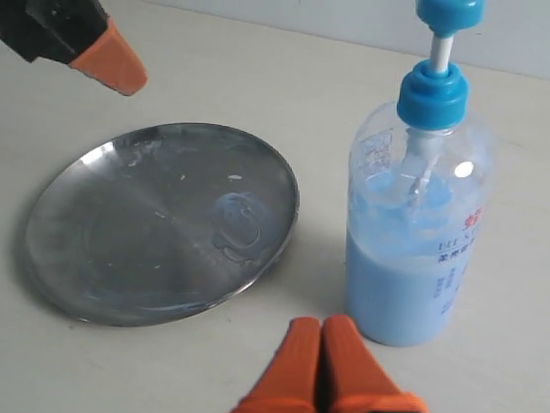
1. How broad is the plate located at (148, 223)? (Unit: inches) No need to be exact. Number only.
10
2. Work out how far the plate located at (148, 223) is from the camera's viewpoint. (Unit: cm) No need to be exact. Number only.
47
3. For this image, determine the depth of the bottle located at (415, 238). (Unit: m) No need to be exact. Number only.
0.28
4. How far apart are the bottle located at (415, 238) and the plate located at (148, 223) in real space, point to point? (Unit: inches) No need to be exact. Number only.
11
